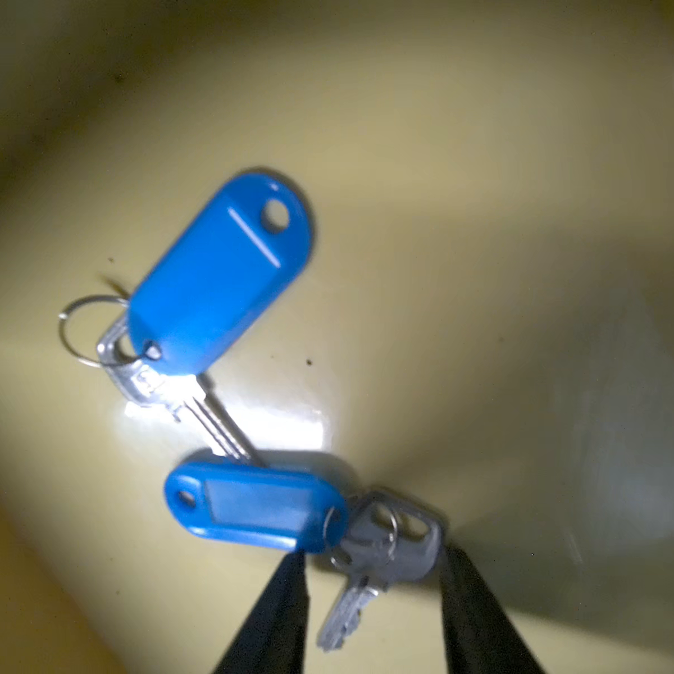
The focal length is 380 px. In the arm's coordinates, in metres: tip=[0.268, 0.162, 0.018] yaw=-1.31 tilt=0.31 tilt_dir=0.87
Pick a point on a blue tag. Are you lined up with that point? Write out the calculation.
Blue tag: pixel (232, 263)
Going straight down, the gripper lands at: (368, 549)
Error right in the picture: about -0.029 m
Error up in the picture: about 0.069 m
Picture right, in the arm's axes = (cos(yaw), sin(yaw)) = (cos(-1.31), sin(-1.31)) = (0.258, -0.966)
Picture up, in the arm's axes = (-sin(yaw), cos(yaw)) = (0.966, 0.258)
Move = error right * picture right + error up * picture up = -0.029 * (0.258, -0.966) + 0.069 * (0.966, 0.258) = (0.059, 0.046) m
New position = tip + move = (0.268, 0.162) + (0.059, 0.046) = (0.327, 0.208) m
Length of the move = sqrt(0.059^2 + 0.046^2) = 0.075 m
Lined up (within 0.02 m)? 0.075 >= 0.02, so no
